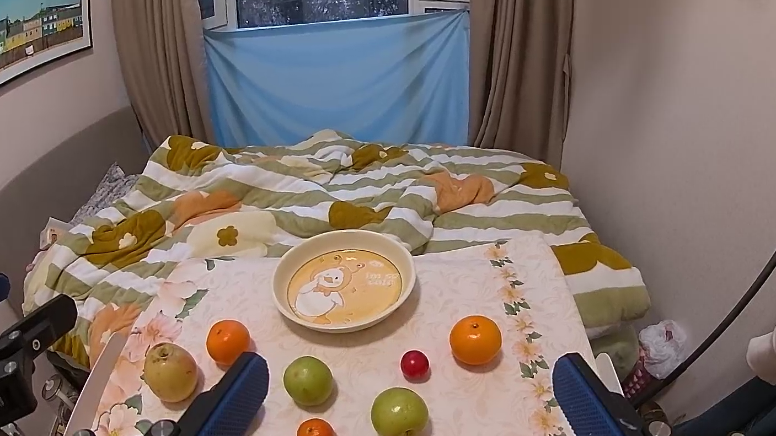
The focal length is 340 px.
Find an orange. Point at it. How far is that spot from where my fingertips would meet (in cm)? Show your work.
Where the fingertips would meet: at (412, 354), depth ≈ 12.9 cm
Orange: at (477, 340), depth ≈ 35.8 cm
Ahead = object depth - fingertip depth = 35.8 - 12.9 = 22.9 cm
Right of the fingertips ≈ 7.3 cm
Down from the fingertips ≈ 5.1 cm
Straight-line distance = sqrt(ahead^2 + right^2 + down^2) = sqrt(22.9^2 + 7.3^2 + 5.1^2) = 24.6 cm
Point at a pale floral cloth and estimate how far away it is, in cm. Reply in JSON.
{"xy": [498, 418], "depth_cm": 32.4}
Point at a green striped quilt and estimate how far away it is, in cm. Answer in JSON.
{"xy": [204, 201], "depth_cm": 95.0}
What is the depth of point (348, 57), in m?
1.387
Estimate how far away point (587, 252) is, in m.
0.685
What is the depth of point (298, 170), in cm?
109.9
